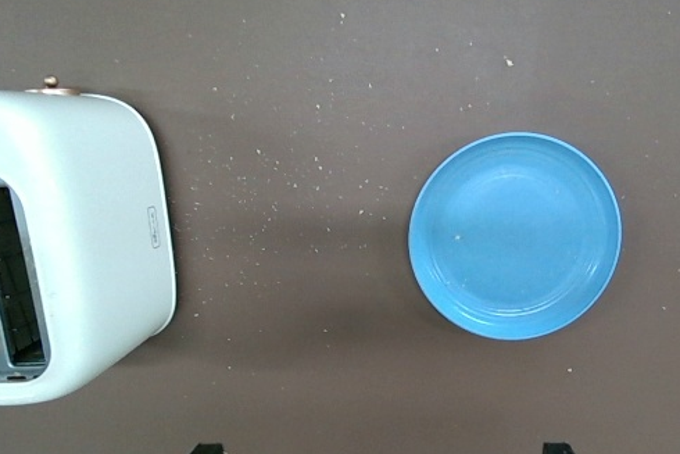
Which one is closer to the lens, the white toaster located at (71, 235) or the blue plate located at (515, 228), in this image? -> white toaster
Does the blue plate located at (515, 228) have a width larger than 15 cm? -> yes
